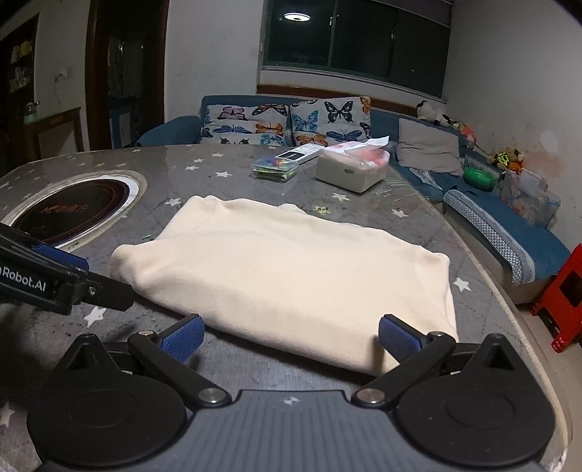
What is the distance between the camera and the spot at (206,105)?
1.79 m.

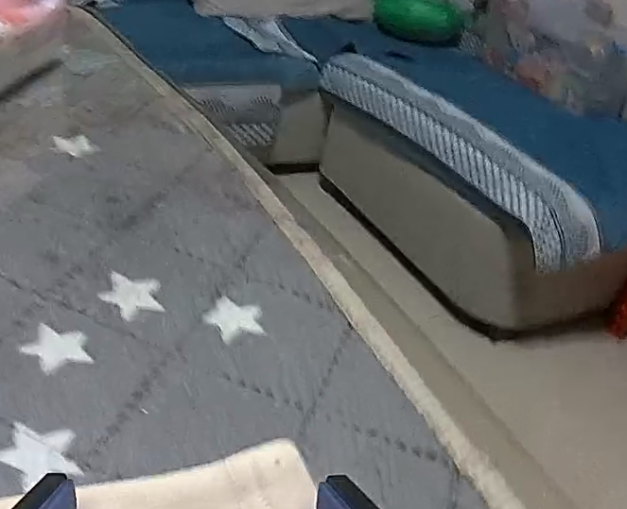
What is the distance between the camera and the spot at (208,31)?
1.79 m.

